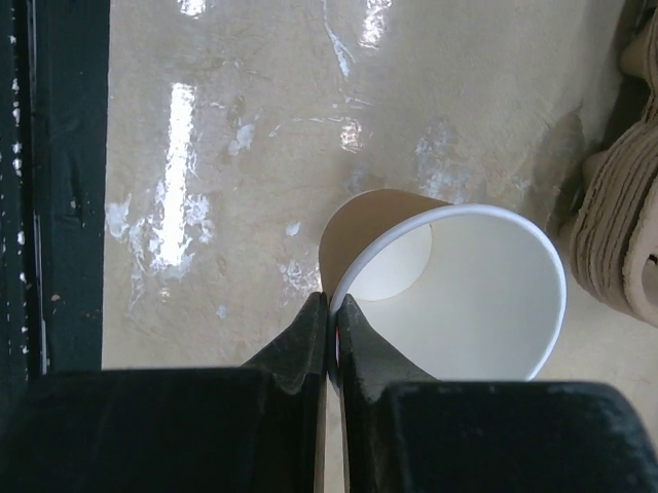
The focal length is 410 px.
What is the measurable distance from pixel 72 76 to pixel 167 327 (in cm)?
15.0

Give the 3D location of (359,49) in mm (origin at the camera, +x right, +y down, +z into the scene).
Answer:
(12, -112, 221)

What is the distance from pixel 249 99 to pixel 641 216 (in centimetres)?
20.4

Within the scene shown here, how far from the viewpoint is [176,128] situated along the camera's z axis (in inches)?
8.71

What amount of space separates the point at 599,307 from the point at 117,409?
0.335m

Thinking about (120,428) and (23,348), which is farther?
(23,348)

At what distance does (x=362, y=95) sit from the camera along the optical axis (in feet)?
0.749

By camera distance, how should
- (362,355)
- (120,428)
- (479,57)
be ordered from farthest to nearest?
(479,57), (362,355), (120,428)

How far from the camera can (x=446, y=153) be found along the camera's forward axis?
0.244 m

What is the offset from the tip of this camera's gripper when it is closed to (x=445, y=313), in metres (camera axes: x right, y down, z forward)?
(0.051, 0.010, 0.037)

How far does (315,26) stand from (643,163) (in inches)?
6.96

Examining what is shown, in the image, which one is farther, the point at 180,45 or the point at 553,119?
the point at 553,119

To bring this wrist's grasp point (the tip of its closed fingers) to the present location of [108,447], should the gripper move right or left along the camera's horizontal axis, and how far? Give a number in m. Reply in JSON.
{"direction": "left", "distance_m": 0.016}

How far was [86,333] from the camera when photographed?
0.250 meters

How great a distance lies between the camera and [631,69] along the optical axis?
23.2 cm

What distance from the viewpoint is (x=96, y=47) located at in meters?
0.205

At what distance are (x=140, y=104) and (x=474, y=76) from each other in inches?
7.38

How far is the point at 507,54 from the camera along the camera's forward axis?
0.231m

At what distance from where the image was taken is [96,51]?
206mm

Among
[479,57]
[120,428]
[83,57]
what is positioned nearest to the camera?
[120,428]

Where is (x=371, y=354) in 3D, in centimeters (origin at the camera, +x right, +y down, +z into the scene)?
(0.7, 2.2, 8.8)

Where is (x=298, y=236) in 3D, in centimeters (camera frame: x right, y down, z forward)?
(-2.4, -1.0, 24.8)

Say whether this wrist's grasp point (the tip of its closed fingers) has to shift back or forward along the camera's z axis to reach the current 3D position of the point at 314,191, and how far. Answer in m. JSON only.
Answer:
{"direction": "forward", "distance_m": 0.092}

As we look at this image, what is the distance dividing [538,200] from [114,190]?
259 millimetres

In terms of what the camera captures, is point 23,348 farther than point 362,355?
Yes

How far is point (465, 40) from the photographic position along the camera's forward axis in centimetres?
22.6

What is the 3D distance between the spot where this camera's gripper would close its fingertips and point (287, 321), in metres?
0.122
